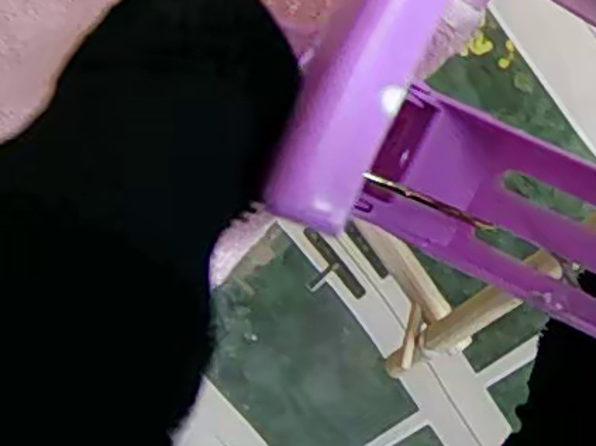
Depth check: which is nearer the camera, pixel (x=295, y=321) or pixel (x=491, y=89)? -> pixel (x=491, y=89)
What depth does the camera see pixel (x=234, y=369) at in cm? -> 79.6
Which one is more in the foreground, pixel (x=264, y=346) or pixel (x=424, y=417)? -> pixel (x=424, y=417)
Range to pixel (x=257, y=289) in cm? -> 72.9
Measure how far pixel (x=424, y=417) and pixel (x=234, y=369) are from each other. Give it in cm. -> 21.6
